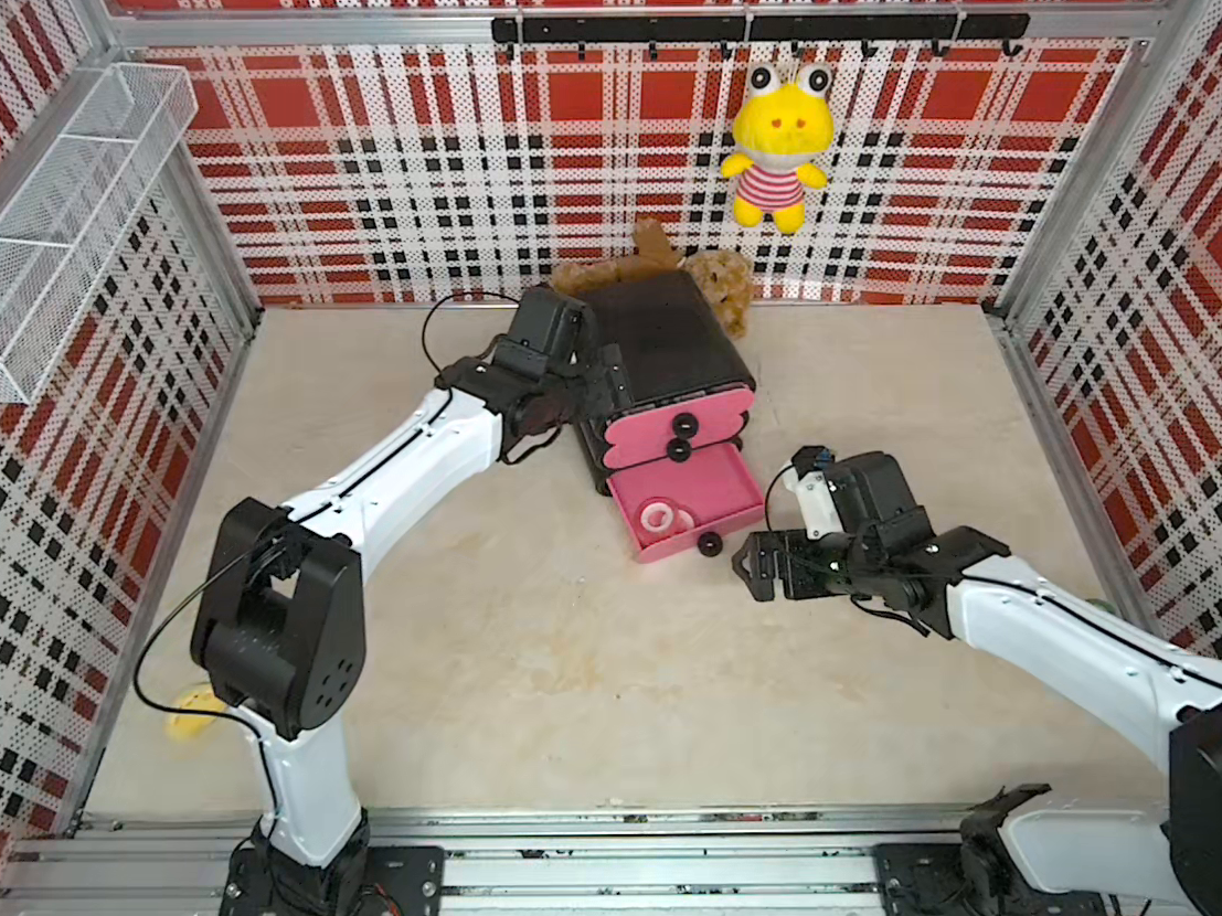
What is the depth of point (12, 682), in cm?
78.1
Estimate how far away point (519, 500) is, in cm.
102.7
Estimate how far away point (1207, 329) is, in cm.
88.8
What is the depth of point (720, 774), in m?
0.828
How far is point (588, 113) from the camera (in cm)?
105.6
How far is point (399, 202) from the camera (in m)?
1.154
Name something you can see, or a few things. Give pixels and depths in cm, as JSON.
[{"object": "black drawer cabinet", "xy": [671, 347], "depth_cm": 97.1}, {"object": "top pink drawer", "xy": [725, 403], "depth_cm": 90.6}, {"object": "brown teddy bear plush", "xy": [730, 283], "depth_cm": 115.8}, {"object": "yellow frog plush toy", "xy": [783, 124], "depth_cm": 93.5}, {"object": "black hook rail", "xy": [652, 29], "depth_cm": 90.3}, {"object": "aluminium base rail", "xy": [532, 909], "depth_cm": 74.2}]
